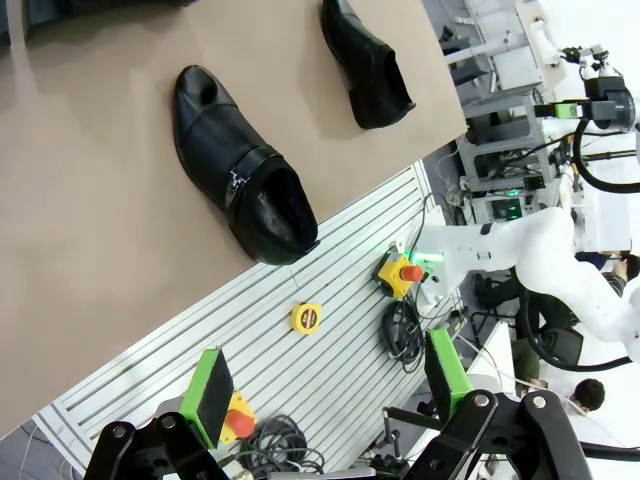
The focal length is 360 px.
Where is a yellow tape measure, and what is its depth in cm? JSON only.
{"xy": [305, 317], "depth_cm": 68.9}
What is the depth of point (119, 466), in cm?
7.7
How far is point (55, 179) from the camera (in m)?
0.310
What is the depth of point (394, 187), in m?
0.897
